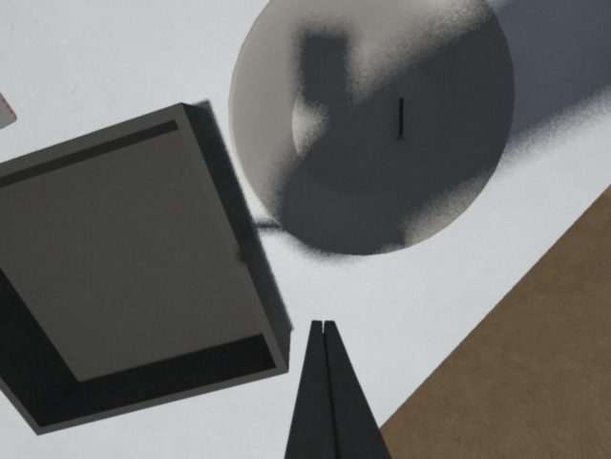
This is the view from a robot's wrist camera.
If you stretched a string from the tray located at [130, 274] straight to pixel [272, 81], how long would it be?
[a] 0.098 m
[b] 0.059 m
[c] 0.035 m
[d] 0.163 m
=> d
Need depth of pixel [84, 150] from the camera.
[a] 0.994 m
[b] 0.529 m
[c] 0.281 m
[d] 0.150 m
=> d
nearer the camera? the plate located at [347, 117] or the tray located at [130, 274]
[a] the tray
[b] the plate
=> b
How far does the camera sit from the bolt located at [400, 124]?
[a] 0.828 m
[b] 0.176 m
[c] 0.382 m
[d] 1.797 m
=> b
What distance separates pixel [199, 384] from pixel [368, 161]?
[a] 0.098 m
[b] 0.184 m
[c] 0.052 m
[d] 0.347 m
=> b
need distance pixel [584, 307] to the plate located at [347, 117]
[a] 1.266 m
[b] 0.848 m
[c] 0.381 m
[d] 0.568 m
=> d
